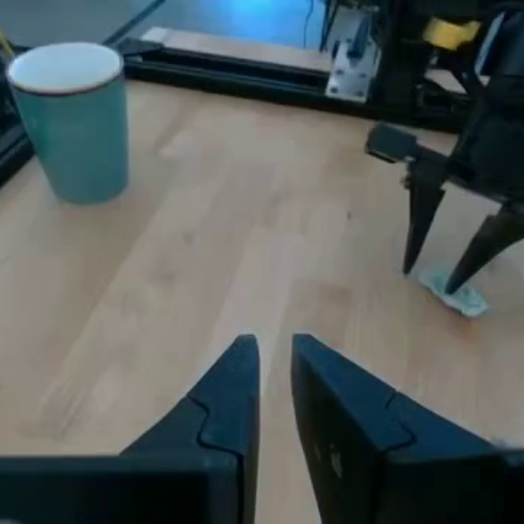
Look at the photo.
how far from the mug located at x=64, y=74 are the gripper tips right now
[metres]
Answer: 0.340 m from the fingertips.
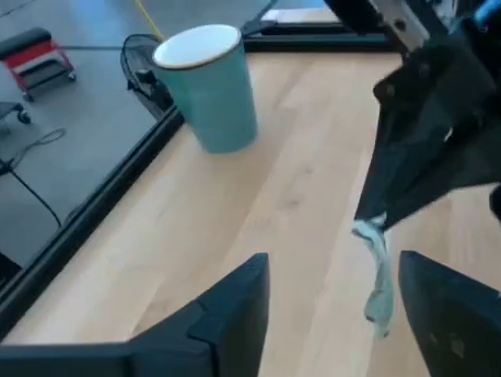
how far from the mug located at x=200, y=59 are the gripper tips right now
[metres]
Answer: 0.289 m from the fingertips.
